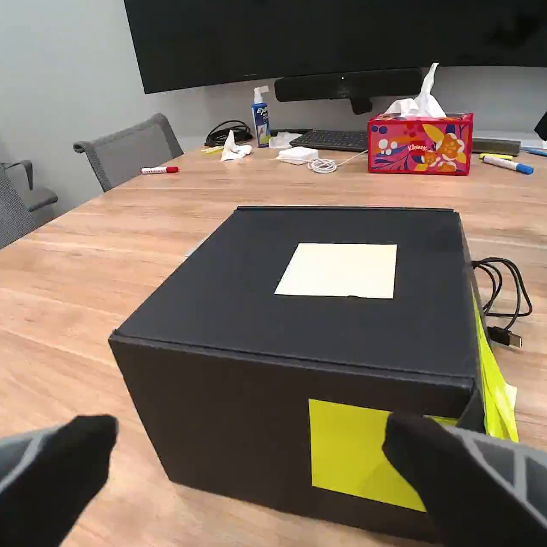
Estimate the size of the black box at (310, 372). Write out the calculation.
Actual size: about 20.8 cm
Edge pixels: (120, 370), (479, 375)
Apparent size = sqrt((479 - 120)^2 + (375 - 370)^2) = 359 px
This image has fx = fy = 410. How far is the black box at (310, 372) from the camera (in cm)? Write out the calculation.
Distance from the camera = focal length * actual size / apparent size = 410 * 20.8 / 359 = 23.8 cm
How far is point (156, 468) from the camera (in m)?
0.354
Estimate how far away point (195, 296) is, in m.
0.287
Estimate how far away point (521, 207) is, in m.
0.708
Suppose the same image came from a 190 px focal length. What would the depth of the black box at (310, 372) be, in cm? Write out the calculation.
Distance from the camera = focal length * actual size / apparent size = 190 * 20.8 / 359 = 11.0 cm
